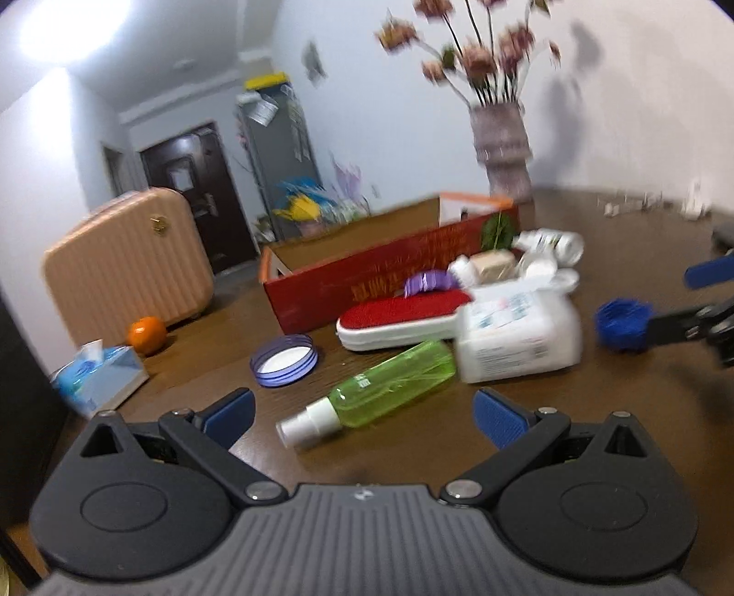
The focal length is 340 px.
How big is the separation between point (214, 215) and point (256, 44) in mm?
2407

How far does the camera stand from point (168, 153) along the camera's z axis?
12.598ft

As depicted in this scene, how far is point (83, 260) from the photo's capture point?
0.428 metres

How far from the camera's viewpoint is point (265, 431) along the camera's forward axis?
246 mm

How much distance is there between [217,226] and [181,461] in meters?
4.913

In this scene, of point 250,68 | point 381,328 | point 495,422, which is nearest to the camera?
point 495,422

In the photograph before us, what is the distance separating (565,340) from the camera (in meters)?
0.196

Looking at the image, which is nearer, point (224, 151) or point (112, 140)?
point (112, 140)

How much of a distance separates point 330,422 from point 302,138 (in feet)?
10.441

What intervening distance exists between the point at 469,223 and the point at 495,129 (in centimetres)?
41.2

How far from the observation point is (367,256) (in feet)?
1.227

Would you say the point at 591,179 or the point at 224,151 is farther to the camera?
the point at 224,151

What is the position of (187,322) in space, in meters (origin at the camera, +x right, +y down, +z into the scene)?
(-0.320, 0.031, 0.557)

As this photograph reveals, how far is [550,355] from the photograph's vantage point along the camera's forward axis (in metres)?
0.201

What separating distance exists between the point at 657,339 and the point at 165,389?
19.04 inches

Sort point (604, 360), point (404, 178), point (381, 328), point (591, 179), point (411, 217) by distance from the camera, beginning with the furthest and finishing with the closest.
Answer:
point (404, 178)
point (591, 179)
point (411, 217)
point (381, 328)
point (604, 360)

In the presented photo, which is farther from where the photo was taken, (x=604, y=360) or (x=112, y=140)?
(x=112, y=140)

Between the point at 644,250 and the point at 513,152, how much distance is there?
418 mm

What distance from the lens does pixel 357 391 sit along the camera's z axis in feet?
0.718

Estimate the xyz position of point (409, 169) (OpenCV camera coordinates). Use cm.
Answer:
(21.4, -65.5, 156.3)

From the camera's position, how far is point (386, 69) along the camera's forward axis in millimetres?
1324

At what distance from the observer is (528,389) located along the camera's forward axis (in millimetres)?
211

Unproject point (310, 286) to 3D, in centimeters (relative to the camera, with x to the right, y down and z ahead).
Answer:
(-6.0, -2.0, 36.8)
